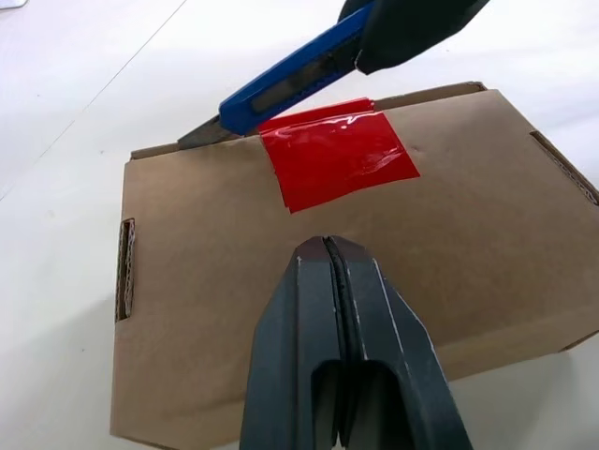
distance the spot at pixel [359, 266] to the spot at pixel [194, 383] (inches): 2.0
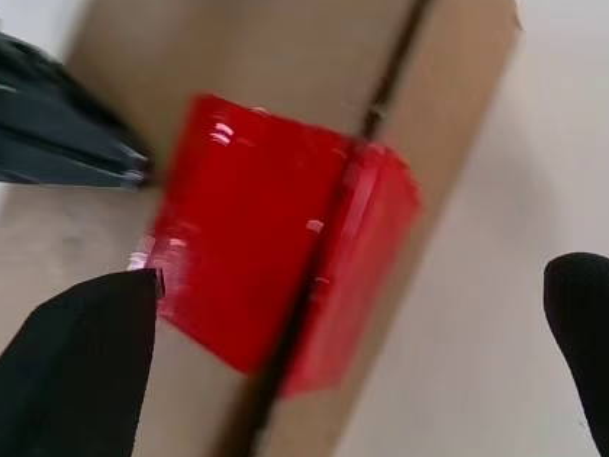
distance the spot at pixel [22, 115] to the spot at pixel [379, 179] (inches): 3.1
